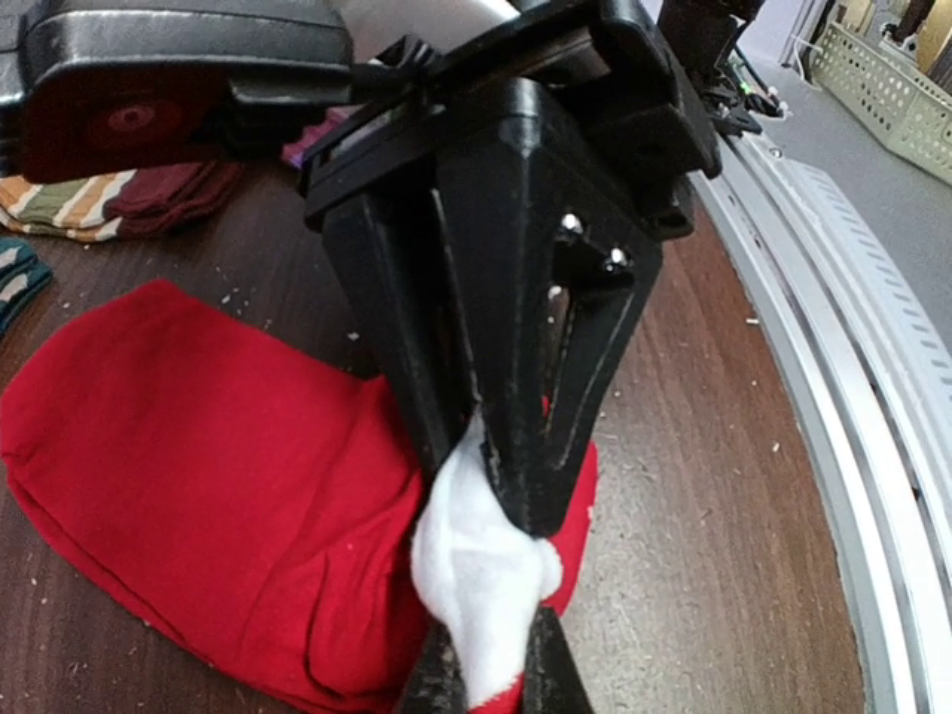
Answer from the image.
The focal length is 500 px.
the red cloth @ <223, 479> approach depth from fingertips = 25 millimetres
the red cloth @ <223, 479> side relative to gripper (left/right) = left
